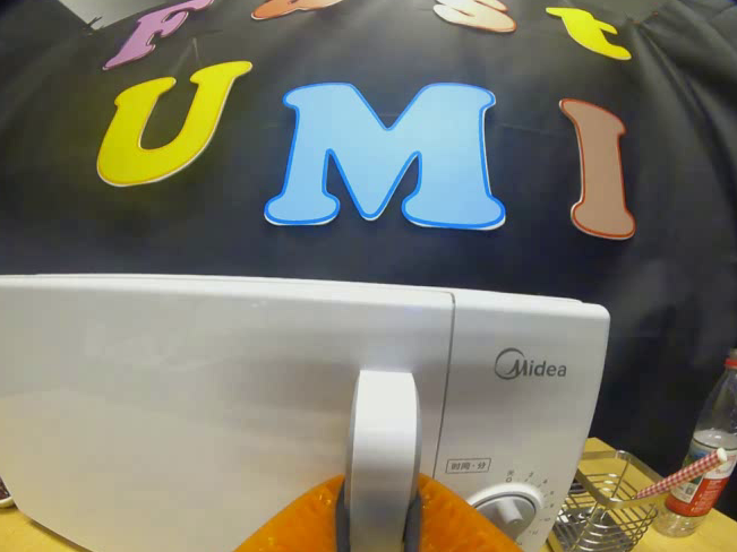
1. Next, the distance between the microwave @ (232, 410) and the point at (437, 335). Answer in centimetres. No need to be exact.
8cm
2. Is the point at (281, 520) set back farther from the camera than the microwave @ (232, 410)? True or false?
false
3. Which is closer to where the photo was taken from, the point at (637, 370) or the point at (437, 335)?
the point at (437, 335)
4. What's the depth to the point at (488, 331) (centimetres)? No need to be exact.
13cm
5. What distance is the point at (490, 356) from the camera at (centimetres)? No need to be exact.
13cm
6. Can you tell how far the point at (216, 525) is from the camera (centimetres)? No need to be exact.
12cm
